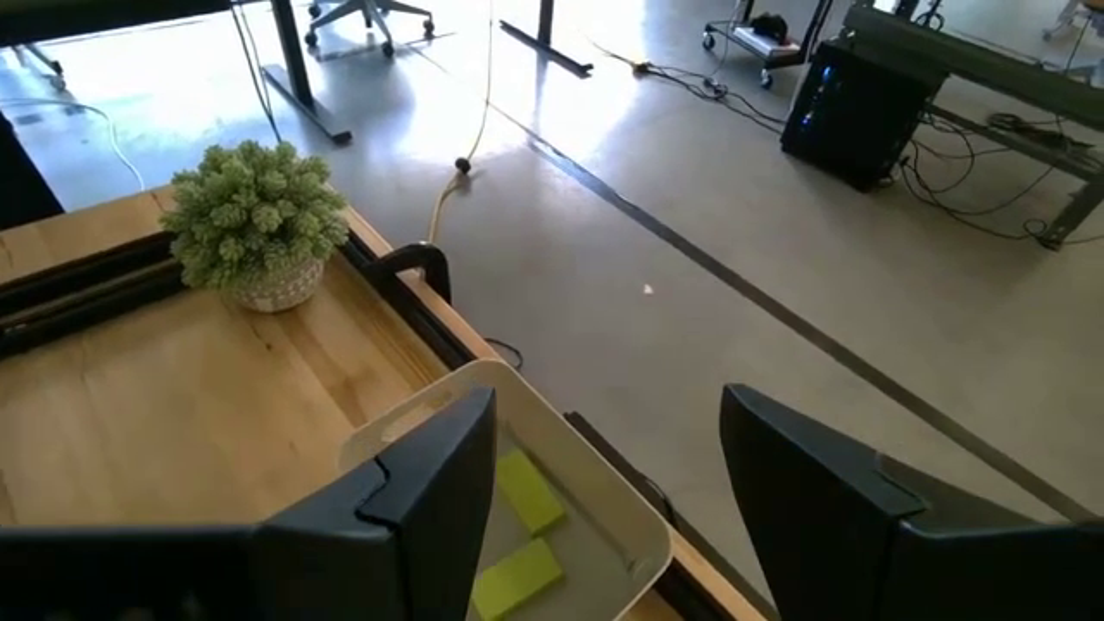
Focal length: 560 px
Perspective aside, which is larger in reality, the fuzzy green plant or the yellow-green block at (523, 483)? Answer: The fuzzy green plant.
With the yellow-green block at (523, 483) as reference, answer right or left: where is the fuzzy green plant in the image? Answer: Left.
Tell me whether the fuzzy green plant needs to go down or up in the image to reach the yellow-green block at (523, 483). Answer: Down.
